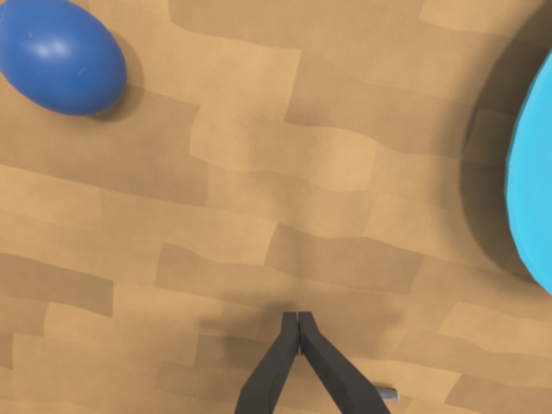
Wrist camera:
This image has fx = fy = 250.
Tell which is farther away: the ball seen at (x=60, y=57) or the surface at (x=142, y=254). Checking the ball seen at (x=60, y=57) against the surface at (x=142, y=254), the farther from the camera turns out to be the surface at (x=142, y=254).
Would you say the surface at (x=91, y=136) is behind the surface at (x=425, y=328), depth-wise, from the camera's view? Yes or no? No.
Report the point-to-point distance between the ball seen at (x=60, y=57) and the surface at (x=389, y=199). The segment joining the ball seen at (x=60, y=57) and the surface at (x=389, y=199) has a length of 15.9cm.
Checking: how far is the surface at (x=193, y=373) from my camera right now? The surface at (x=193, y=373) has a depth from the camera of 18.0cm.
Looking at this photo, is the surface at (x=389, y=199) farther from the camera than the surface at (x=214, y=363)? Yes or no? No.
